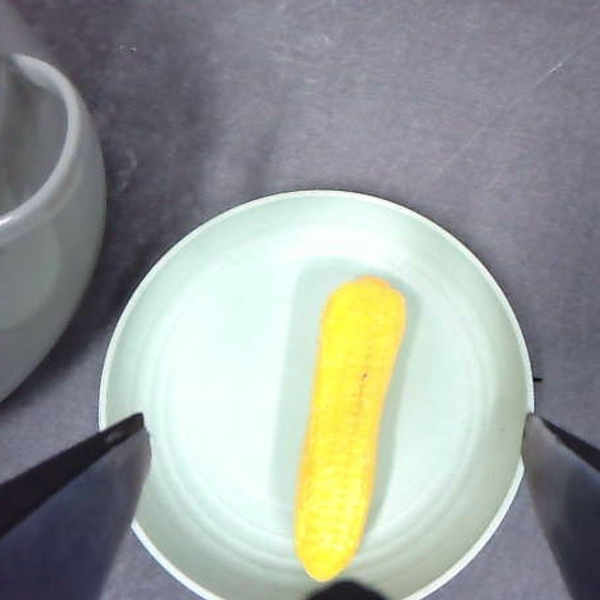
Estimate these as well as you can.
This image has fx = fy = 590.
the plate depth value	0.304m
the corn overall length	0.136m
width (the corn)	0.032m
